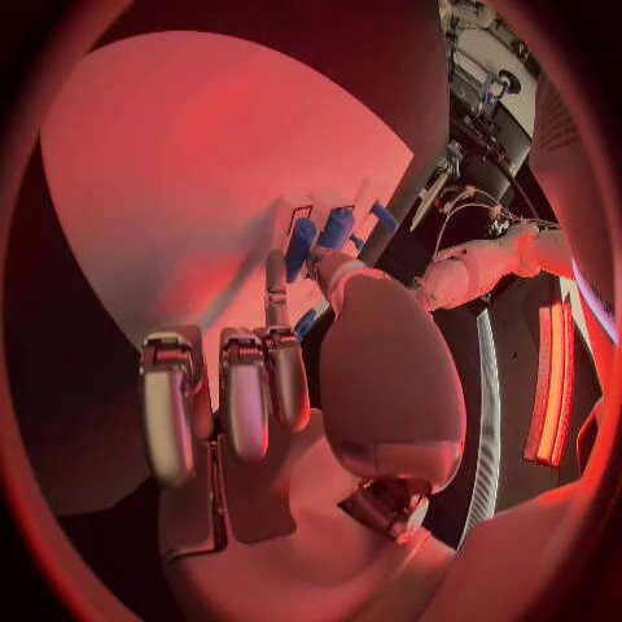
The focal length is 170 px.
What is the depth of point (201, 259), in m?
0.09
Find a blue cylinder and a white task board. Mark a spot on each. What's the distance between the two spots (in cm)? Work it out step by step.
Blue cylinder: at (340, 223), depth ≈ 12.9 cm
White task board: at (171, 161), depth ≈ 4.6 cm
Difference across the image ≈ 7.9 cm
Depth difference = 12.9 − 4.6 = 8.3 cm
Straight-line distance = √(difference across the image² + depth difference²) = √(7.9² + 8.3²) = 11.5 cm
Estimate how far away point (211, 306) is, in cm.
12.1
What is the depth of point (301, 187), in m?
0.11
